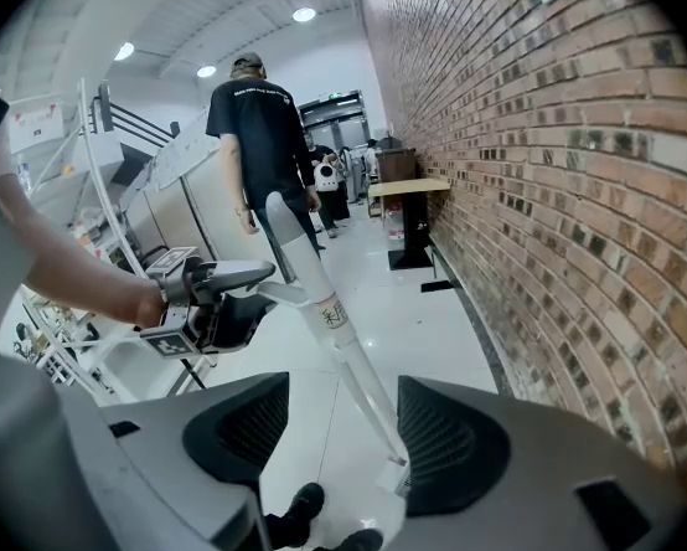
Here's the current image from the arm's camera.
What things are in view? People, grippers, a long white object, shelves, a table, a brick wall.
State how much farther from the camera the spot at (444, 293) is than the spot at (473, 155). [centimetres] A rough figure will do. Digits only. 50
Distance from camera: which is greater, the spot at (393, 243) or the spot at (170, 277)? spot at (393, 243)
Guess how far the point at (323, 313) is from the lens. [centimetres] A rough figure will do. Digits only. 14
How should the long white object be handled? Grip it firmly around its shaft.
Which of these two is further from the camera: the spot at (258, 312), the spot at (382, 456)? spot at (382, 456)
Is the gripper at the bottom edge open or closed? The gripper is open, with a gap between its jaws.
